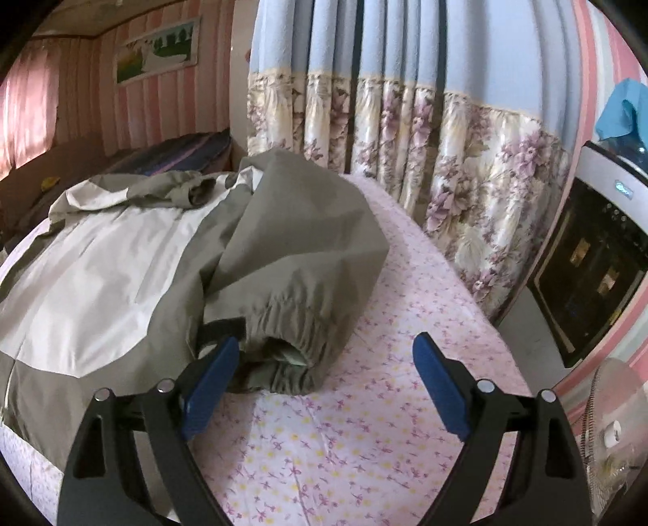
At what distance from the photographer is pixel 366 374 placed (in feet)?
0.533

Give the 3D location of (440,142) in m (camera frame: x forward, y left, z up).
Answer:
(0.483, -0.268, 0.286)

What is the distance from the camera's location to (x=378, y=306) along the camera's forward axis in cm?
21.8

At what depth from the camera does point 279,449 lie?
11.7 centimetres

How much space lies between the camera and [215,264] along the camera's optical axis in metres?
0.191

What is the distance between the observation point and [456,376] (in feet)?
0.242

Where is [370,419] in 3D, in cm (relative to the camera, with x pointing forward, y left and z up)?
(13.4, -2.9, -9.7)

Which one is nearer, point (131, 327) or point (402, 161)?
point (131, 327)

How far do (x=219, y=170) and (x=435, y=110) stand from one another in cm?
169.1

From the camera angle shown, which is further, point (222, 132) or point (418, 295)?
point (222, 132)

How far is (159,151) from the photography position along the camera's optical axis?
5.850 feet

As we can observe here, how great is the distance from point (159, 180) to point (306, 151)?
12.12 inches

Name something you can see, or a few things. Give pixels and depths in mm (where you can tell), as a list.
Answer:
- elastic cuff (280, 356): 146 mm
- jacket (101, 275)
- dark appliance (591, 267)

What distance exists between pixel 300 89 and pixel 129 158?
7.809 ft

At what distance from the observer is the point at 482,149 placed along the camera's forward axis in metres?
0.493

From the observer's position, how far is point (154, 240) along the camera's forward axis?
267 millimetres

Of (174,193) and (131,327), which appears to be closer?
(131,327)

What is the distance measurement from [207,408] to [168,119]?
139.50 inches
